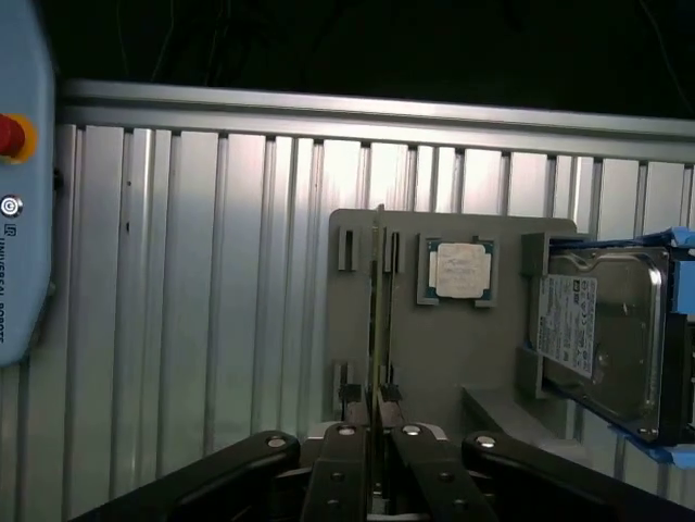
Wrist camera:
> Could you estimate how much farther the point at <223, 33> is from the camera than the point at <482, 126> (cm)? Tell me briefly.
The gap is 77.8 cm.
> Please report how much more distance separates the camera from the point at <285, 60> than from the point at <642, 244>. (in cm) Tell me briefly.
It's 91.2 cm deeper.
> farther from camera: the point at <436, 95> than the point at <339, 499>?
Yes.
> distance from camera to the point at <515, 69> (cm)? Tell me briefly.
116.7 cm from the camera.
